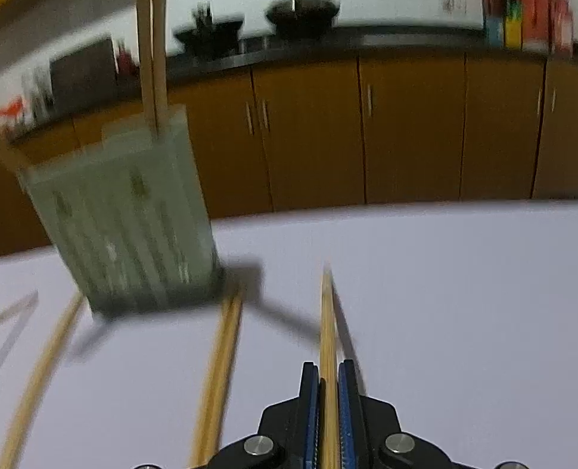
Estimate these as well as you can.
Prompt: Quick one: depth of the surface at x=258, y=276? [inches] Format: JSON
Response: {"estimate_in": 12.7}

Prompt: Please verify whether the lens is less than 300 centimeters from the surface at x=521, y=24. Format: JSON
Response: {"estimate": true}

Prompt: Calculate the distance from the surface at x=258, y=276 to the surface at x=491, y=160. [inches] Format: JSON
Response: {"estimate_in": 56.0}

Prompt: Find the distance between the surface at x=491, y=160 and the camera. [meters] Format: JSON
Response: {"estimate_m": 1.378}

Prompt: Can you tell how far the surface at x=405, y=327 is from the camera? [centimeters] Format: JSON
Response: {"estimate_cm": 24.5}

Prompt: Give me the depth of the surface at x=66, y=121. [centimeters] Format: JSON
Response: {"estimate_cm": 129.2}

